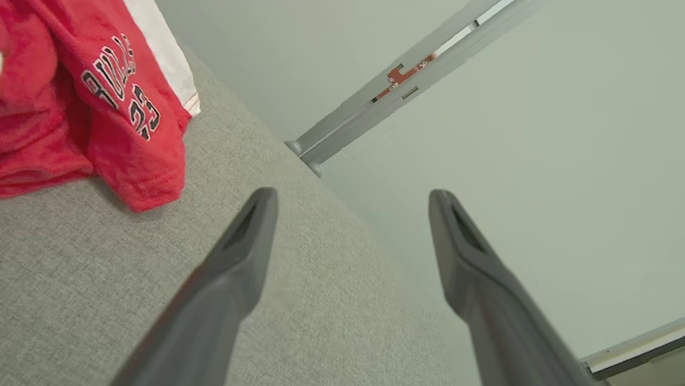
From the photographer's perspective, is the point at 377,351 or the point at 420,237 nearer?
the point at 377,351

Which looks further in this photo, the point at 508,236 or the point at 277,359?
the point at 508,236

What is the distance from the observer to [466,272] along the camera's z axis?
8.2 cm

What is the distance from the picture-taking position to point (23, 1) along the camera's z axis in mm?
163

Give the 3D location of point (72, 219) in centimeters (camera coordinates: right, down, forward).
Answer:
(-14.5, 1.4, 20.1)

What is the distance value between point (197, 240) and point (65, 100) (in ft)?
0.37

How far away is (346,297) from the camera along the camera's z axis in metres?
0.37

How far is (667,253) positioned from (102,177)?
3.767 feet

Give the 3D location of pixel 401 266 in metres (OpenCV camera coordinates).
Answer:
(0.086, 0.106, 0.563)

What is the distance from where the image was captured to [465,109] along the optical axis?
0.74 metres

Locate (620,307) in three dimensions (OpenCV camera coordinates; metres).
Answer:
(0.729, 0.300, 0.995)

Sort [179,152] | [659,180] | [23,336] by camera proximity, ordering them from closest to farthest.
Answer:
[23,336] → [179,152] → [659,180]

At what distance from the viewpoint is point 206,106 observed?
1.185ft

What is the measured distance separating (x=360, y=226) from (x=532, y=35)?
47.2 centimetres

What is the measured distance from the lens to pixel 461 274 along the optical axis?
8.4cm

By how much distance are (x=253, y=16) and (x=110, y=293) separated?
1.956ft

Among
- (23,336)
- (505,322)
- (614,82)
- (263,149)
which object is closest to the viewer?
(505,322)

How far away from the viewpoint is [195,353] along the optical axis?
0.211 ft

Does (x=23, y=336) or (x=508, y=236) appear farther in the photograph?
(x=508, y=236)

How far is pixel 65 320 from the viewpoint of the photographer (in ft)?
0.58

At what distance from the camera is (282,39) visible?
0.69 meters

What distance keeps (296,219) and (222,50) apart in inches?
18.62

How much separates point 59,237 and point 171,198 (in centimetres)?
6.1
